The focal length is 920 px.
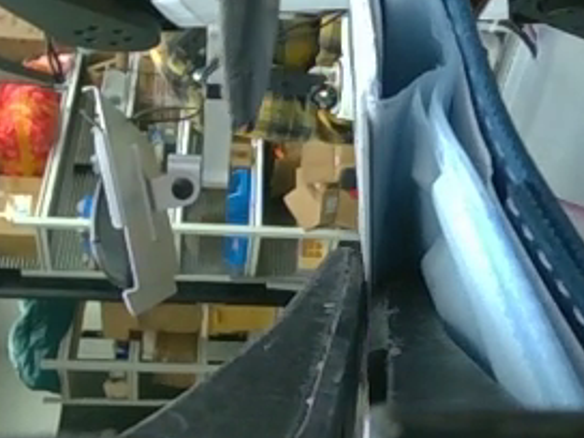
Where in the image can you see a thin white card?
(357, 37)

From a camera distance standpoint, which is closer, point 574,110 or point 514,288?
point 514,288

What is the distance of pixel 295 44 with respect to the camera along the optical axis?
1.581 metres

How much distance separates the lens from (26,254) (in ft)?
14.868

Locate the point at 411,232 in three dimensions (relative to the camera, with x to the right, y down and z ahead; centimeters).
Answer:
(1.6, 0.2, 12.3)

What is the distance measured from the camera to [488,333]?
10.2cm

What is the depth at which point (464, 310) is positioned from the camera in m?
0.107

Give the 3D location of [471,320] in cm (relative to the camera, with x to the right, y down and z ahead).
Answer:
(2.1, 1.2, 10.5)

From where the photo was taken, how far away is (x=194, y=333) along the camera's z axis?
5.365m

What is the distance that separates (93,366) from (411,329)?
4590 mm

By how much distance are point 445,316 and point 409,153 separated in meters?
0.022

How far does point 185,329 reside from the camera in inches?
211.09

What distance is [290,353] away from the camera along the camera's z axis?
0.341ft

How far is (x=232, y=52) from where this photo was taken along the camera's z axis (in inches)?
6.13

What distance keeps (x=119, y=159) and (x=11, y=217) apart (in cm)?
378.4

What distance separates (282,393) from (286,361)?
0.010 meters
